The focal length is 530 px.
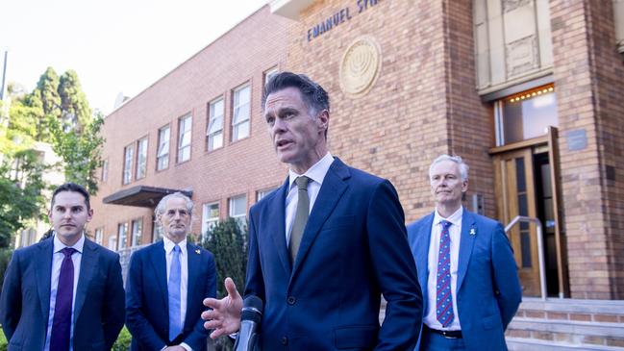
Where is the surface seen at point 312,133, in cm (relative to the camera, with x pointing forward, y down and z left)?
(217, -17, 0)

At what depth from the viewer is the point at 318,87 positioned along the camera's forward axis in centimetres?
229

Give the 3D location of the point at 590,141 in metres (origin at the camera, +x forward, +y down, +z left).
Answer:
(6.73, -0.43, -3.56)

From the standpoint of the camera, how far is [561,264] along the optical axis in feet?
22.3

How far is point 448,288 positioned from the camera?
345cm

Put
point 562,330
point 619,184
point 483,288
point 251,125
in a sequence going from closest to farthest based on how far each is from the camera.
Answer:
point 483,288 < point 562,330 < point 619,184 < point 251,125

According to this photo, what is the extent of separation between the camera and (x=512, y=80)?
816cm

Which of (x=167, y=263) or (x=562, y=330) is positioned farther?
(x=562, y=330)

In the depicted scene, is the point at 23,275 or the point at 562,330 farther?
the point at 562,330

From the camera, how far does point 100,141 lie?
20281 millimetres

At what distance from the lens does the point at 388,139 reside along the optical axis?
8867 millimetres

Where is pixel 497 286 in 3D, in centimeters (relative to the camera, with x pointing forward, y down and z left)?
(348, 73, -123)

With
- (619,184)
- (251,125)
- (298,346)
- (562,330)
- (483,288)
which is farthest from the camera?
(251,125)

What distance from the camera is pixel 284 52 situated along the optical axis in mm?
13734

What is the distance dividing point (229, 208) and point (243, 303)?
13.5 metres

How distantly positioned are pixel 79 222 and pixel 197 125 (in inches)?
556

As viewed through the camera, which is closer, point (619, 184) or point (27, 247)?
point (27, 247)

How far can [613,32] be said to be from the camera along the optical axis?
23.9ft

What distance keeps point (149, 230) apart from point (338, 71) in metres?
12.4

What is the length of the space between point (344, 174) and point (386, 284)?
47cm

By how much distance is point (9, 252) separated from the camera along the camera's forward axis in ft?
47.6

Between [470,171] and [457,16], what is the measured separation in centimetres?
253

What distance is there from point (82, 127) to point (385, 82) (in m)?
29.9
